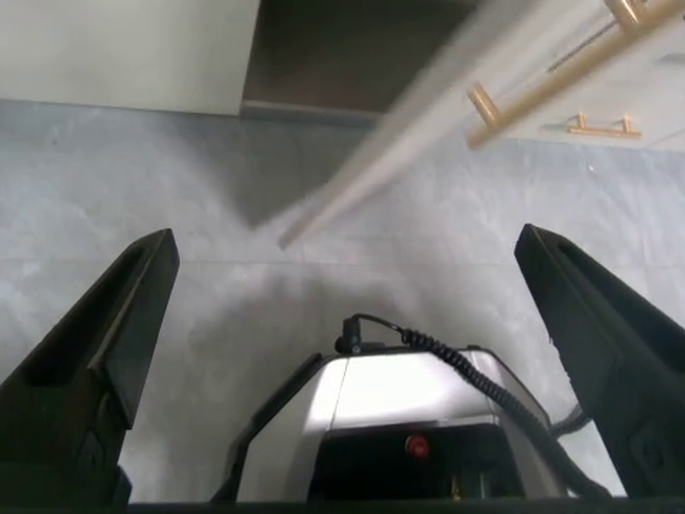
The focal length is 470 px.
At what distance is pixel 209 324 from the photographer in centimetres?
75.5

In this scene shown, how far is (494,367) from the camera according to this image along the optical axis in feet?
2.10

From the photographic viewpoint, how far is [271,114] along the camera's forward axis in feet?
2.60

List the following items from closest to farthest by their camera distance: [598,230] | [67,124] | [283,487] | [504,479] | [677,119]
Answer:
[283,487], [504,479], [67,124], [677,119], [598,230]

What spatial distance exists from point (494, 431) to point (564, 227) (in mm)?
544

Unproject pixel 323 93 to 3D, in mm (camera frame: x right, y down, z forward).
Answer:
(-32, -255, 729)

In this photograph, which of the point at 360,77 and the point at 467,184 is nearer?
the point at 360,77

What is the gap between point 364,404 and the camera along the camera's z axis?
1.888 feet

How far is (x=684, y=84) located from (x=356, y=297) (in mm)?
608

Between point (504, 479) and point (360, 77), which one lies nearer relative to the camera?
point (504, 479)

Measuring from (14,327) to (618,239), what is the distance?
3.814ft

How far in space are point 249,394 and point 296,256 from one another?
24.6cm

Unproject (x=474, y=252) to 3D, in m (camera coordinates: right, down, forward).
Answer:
(0.254, -0.009, 0.922)

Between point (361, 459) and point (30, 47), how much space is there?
0.62m

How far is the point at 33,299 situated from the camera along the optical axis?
679 mm

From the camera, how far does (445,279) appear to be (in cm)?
89.2

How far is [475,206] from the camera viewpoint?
0.94m

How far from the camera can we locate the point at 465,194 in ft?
3.08

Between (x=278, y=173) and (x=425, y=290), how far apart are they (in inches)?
13.54

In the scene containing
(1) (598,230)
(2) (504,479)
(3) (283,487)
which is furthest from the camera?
(1) (598,230)

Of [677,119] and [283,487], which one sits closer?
[283,487]

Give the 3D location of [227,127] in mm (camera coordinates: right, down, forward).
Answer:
(-203, -226, 809)

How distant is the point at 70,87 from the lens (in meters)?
0.60
